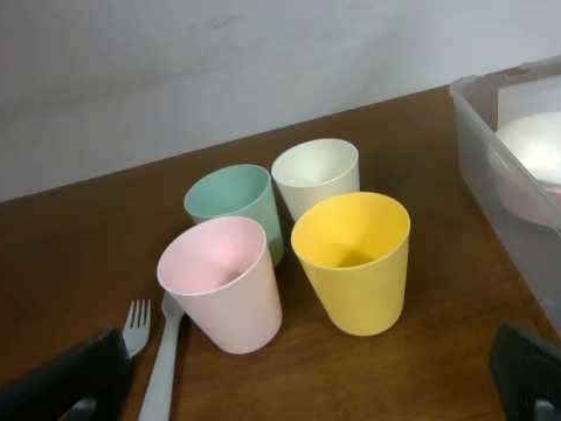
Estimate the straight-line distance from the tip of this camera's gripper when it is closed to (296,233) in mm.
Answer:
165

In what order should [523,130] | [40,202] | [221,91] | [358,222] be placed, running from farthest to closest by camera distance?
1. [40,202]
2. [221,91]
3. [523,130]
4. [358,222]

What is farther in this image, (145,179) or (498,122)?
(145,179)

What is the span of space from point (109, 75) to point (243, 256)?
1.402 ft

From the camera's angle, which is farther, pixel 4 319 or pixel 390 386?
pixel 4 319

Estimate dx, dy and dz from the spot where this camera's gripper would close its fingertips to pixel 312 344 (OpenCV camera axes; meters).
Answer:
(0.017, 0.066, 0.188)

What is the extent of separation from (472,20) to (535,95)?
270 millimetres

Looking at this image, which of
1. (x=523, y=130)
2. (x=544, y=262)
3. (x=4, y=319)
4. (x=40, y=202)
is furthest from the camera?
(x=40, y=202)

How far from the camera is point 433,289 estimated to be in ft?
0.950

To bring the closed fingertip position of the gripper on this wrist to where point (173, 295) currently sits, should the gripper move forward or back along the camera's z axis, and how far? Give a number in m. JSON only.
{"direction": "forward", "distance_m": 0.155}

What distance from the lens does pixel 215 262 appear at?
306 mm

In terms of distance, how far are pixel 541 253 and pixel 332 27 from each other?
1.446ft

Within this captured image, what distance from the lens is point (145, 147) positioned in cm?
64.2

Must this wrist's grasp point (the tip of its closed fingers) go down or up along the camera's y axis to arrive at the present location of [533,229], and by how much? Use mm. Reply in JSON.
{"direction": "up", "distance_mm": 21}

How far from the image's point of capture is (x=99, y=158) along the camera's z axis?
65.1 centimetres

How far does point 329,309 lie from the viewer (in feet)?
0.878

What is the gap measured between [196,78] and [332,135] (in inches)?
8.73

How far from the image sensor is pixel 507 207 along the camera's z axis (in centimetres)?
27.5

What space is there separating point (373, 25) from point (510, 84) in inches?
10.61

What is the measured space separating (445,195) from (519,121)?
9.8 centimetres

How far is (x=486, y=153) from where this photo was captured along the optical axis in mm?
282

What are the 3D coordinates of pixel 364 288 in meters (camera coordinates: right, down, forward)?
(0.052, 0.048, 0.231)

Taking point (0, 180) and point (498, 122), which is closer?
point (498, 122)

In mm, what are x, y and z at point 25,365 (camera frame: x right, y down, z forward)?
(-225, 137, 355)

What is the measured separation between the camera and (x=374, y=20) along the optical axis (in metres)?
0.540

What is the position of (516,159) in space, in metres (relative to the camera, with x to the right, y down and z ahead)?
(0.155, -0.034, 0.236)

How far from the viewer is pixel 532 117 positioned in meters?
0.335
